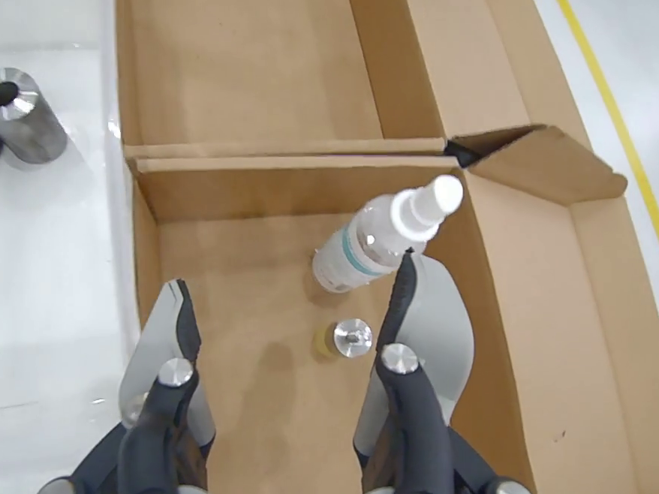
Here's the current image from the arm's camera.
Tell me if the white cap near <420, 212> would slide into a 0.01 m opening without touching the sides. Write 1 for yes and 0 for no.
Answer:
0
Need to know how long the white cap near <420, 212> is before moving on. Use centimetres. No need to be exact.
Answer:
I make the white cap near <420, 212> about 3 cm.
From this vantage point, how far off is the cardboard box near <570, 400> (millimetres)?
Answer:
Approximately 262 mm.
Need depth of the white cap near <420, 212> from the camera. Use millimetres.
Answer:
It's roughly 160 mm from the lens.
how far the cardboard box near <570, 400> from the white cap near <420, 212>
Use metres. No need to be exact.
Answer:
I get 0.22 m.
